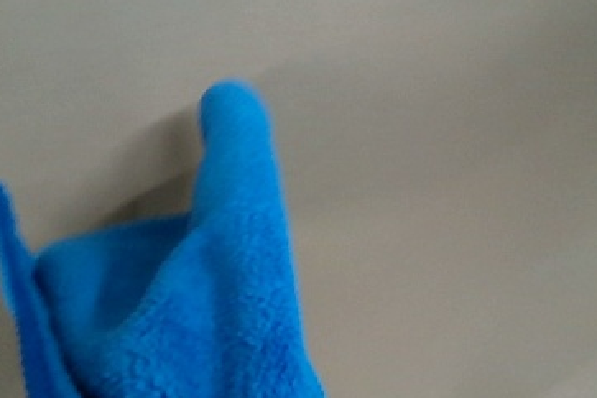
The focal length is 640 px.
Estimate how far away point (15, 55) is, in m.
0.359
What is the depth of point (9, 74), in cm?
36.0
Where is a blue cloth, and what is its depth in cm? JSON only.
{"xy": [173, 387], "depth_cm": 11.9}
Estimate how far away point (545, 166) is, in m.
0.508
